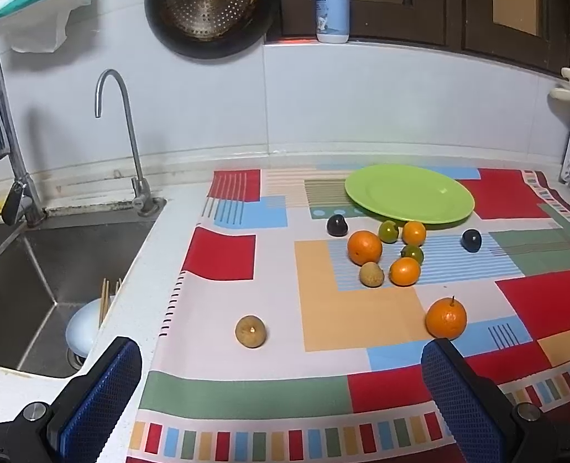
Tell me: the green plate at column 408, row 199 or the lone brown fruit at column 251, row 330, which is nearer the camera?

lone brown fruit

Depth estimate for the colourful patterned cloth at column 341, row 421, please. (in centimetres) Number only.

22.6

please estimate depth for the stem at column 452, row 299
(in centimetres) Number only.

27.9

